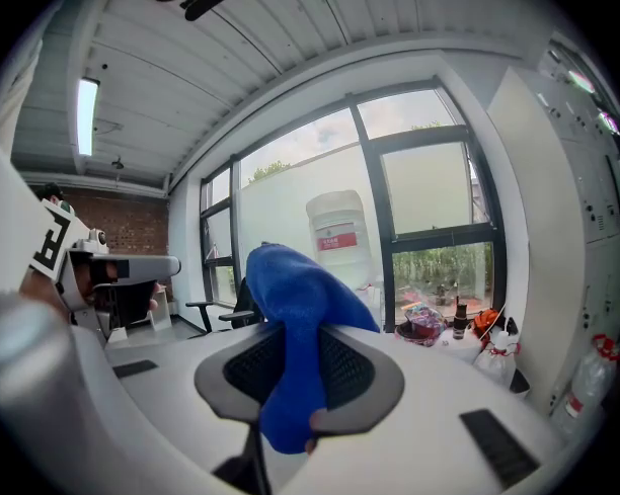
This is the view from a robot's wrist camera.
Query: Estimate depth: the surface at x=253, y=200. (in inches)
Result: That's 70.3 inches.
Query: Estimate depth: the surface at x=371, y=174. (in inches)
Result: That's 43.4 inches.
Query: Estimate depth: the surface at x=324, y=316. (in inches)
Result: That's 3.9 inches.
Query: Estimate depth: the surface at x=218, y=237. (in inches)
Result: That's 85.5 inches.
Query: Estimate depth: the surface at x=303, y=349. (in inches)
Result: That's 3.7 inches.
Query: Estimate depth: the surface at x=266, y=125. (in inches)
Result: That's 58.1 inches.
